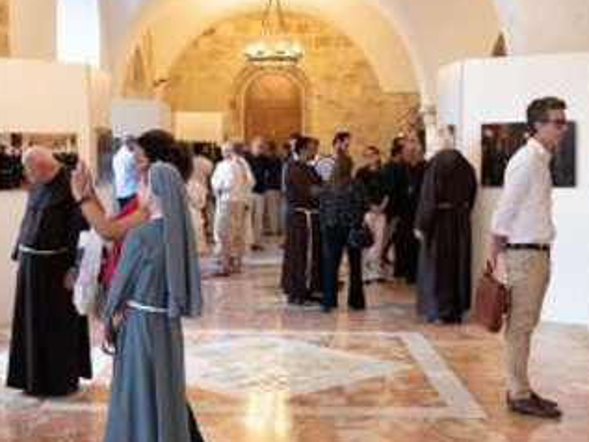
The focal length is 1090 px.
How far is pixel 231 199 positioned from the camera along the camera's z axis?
12.9 meters

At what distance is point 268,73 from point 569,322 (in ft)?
51.1

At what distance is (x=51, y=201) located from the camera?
6.24m

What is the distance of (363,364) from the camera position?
7.67 m

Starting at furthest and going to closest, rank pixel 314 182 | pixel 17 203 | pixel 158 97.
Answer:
1. pixel 158 97
2. pixel 314 182
3. pixel 17 203

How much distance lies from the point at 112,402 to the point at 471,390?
3060 mm

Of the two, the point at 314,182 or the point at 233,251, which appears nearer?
the point at 314,182

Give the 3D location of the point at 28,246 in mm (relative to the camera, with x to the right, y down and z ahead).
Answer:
(-1557, 148, 6280)

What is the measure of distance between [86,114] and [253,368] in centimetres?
299

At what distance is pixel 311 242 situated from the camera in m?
10.4

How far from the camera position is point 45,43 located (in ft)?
34.4

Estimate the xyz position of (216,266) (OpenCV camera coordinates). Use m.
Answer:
(-0.98, 0.57, 13.66)

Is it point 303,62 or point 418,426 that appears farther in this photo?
point 303,62

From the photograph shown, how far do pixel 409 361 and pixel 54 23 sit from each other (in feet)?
17.4

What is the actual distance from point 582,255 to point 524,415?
3.57 meters

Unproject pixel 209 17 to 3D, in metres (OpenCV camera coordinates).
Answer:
(-1.78, -4.24, 22.63)

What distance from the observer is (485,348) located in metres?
8.35

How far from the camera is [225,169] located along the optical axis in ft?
42.9

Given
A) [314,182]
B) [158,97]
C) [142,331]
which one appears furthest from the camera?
[158,97]

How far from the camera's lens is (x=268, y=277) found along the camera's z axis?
1275cm

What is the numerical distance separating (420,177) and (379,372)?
4196mm

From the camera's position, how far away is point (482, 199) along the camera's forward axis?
32.4 ft

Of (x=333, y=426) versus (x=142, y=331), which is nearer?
(x=142, y=331)
